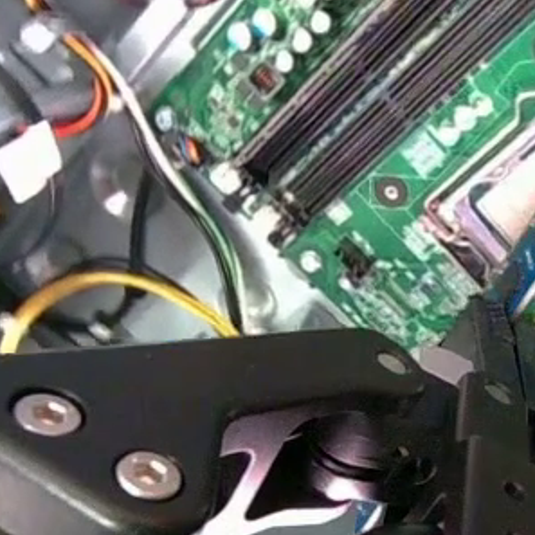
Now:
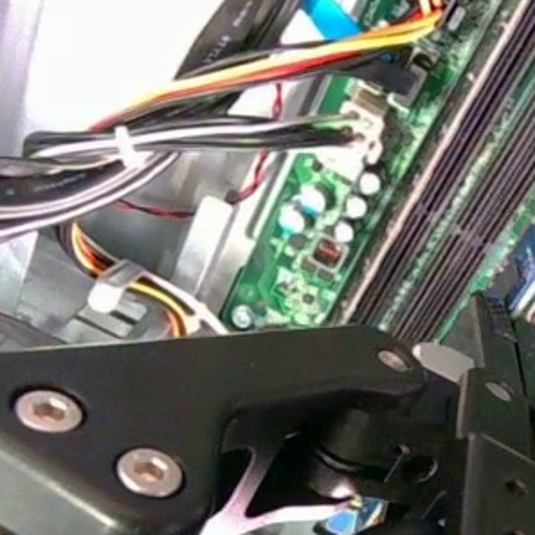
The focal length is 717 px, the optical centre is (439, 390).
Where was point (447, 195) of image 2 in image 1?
[386, 61]
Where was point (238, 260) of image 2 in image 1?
[176, 66]
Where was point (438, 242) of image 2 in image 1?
[366, 105]
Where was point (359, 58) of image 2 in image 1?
out of view
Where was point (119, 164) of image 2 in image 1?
out of view
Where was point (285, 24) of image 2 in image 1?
out of view
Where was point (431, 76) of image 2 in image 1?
out of view
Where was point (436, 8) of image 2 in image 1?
out of view
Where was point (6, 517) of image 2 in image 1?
on the gripper
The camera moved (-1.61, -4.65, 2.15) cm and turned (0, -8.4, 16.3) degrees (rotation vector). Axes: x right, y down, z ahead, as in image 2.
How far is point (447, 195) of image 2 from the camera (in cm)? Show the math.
Match in image 1: (386, 61)
Lens distortion: small
With the camera's turn undone = (386, 61) rotated by (0, 8.4, -16.3) degrees = (400, 77)
Disparity in y = 77 - 195 = -118 px
Pixels from centre = 77 - 390 = -313 px
Depth = (focal length × move down - pixels from centre × move ahead) / disparity = (717 × (-4.65) - (-313) × 2.15) / (-118) = (-3334.05 - (-672.95)) / (-118) = -2661.1 / (-118) = 22.6 cm
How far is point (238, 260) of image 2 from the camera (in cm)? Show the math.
Match in image 1: (176, 66)
Lens distortion: small
With the camera's turn undone = (176, 66) rotated by (0, 8.4, -16.3) degrees = (214, 150)
Disparity in y = 150 - 260 = -110 px
Pixels from centre = 150 - 390 = -240 px
Depth = (focal length × move down - pixels from centre × move ahead) / disparity = (717 × (-4.65) - (-240) × 2.15) / (-110) = (-3334.05 - (-516)) / (-110) = -2818.05 / (-110) = 25.6 cm
